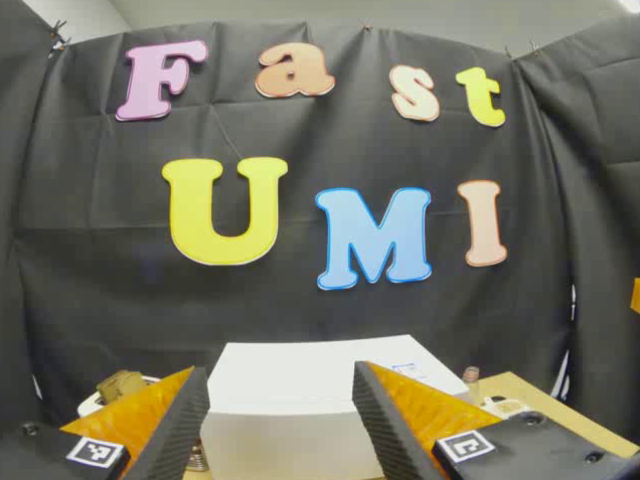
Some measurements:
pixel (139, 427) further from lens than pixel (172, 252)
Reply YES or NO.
NO
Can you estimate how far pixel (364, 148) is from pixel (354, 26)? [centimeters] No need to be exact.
63 centimeters
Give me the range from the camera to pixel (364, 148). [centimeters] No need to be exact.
97 centimeters
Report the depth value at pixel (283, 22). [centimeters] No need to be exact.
97 centimeters
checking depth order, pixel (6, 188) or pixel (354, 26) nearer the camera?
pixel (6, 188)
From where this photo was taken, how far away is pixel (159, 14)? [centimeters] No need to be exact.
179 centimeters
